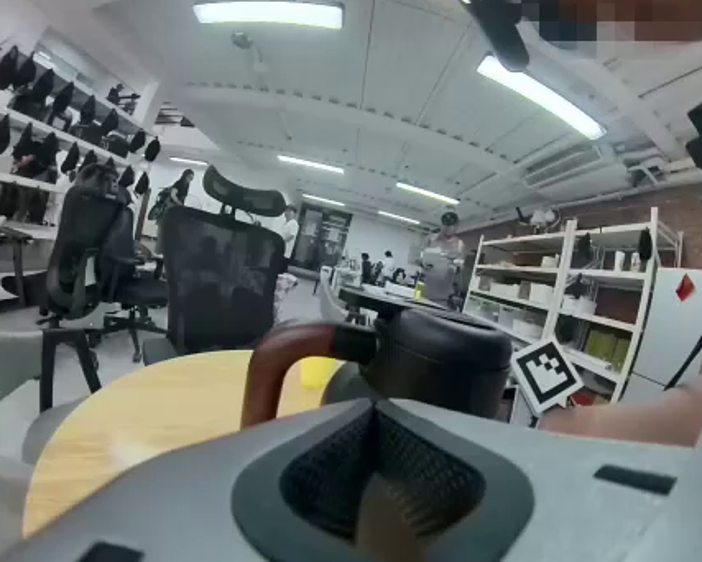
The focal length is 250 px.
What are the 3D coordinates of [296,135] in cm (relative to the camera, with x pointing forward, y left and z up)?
(394.9, 97.6, 253.5)

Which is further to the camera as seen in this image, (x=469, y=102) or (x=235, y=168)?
(x=235, y=168)

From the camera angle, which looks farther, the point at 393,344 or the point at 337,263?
the point at 337,263

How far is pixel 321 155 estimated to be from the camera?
4487 millimetres

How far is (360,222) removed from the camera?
5334 millimetres

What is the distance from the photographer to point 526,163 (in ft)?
8.937

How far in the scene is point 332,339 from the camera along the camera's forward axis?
128 millimetres

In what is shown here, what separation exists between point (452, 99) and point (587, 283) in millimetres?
2580

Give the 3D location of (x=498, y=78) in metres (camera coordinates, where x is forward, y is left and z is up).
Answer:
(1.304, -1.042, 1.480)

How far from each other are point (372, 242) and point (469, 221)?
220.7 cm

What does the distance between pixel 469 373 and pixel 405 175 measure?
4.919 metres

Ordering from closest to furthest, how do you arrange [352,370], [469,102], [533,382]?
[352,370] < [533,382] < [469,102]

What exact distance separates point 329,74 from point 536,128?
2400 mm

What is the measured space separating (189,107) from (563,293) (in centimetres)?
571.5

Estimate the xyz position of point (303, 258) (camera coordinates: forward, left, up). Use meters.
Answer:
(5.493, 1.066, 0.495)

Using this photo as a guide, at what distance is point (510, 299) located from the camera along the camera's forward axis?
294.5 cm

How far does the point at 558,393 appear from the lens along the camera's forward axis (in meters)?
0.181

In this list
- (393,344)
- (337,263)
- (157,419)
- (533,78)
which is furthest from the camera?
(337,263)

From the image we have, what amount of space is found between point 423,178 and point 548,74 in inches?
119.55

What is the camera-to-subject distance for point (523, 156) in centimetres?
270.7

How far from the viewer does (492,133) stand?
8.231 ft

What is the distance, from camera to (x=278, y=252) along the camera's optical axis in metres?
1.111

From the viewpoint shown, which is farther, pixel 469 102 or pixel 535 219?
pixel 535 219
